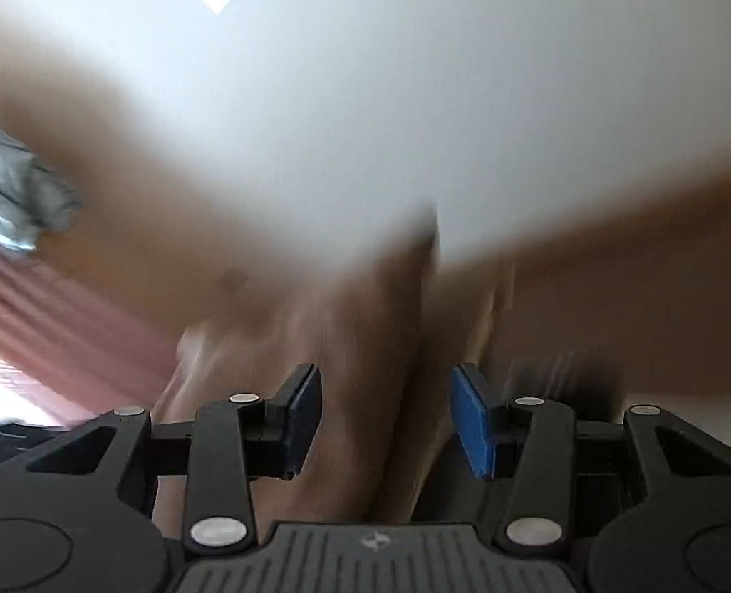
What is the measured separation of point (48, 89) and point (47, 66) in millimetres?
96

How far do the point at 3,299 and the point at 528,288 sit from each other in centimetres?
174.8

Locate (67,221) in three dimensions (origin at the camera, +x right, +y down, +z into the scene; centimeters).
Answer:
(-102.5, -24.4, 164.4)

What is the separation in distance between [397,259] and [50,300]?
1.949 metres

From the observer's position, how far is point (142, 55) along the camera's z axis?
49.20 inches

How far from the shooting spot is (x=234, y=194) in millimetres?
1639

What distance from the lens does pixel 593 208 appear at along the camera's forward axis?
4.166 ft

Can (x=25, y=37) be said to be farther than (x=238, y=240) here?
No

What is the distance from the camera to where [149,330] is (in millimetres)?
1980

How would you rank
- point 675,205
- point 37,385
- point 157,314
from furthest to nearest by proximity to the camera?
point 157,314, point 37,385, point 675,205

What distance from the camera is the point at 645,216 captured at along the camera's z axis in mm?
1210

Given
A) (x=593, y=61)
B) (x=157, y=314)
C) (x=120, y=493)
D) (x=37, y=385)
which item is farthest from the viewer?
(x=157, y=314)

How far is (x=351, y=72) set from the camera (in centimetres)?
115.7

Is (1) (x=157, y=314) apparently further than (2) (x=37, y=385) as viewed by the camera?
Yes

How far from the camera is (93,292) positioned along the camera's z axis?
6.124 feet

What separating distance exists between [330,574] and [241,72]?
1350 mm

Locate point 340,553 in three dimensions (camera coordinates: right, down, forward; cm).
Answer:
(-0.3, 3.0, 5.7)

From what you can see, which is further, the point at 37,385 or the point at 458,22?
the point at 37,385

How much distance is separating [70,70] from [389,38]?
986 mm

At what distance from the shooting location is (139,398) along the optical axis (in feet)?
6.159

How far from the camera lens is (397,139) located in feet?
4.229

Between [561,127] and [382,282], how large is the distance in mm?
1091

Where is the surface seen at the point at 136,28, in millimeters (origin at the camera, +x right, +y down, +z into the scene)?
(-595, -677, 1178)
